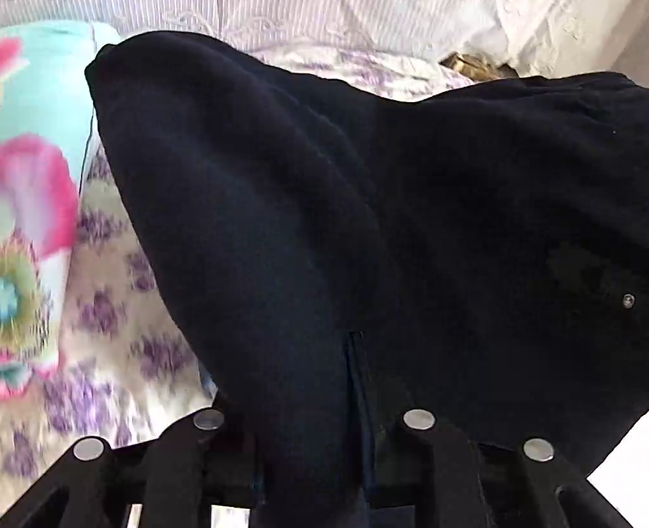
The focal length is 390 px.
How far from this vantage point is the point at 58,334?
0.931 feet

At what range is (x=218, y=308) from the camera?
0.090 metres

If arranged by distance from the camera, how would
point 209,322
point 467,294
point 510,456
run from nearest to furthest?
point 510,456 → point 209,322 → point 467,294

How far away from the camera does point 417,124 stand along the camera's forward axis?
14.6 cm

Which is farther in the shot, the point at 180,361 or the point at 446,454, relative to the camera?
the point at 180,361

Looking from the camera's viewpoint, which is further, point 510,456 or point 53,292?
point 53,292

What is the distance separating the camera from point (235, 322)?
0.295ft

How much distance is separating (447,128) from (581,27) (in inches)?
23.87

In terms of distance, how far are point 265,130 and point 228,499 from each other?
0.322 feet

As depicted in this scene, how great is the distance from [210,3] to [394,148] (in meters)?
0.442

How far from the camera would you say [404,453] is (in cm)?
7.3

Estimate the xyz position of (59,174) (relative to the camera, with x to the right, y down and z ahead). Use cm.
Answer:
(-24.8, -8.2, 29.9)

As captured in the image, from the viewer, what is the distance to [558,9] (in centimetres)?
43.1

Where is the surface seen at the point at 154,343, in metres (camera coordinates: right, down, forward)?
(-0.154, 0.074, 0.329)

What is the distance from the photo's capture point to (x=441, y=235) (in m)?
0.138

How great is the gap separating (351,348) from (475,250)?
6.5 cm

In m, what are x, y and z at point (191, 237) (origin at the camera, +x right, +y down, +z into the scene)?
(-0.033, -0.006, 0.093)

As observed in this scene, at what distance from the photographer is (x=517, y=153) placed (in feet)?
0.457

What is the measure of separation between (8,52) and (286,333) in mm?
466

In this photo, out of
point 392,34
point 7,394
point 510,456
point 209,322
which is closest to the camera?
point 510,456

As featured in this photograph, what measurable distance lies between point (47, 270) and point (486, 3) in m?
0.605

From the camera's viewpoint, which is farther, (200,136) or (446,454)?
(200,136)

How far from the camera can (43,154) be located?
0.917 feet
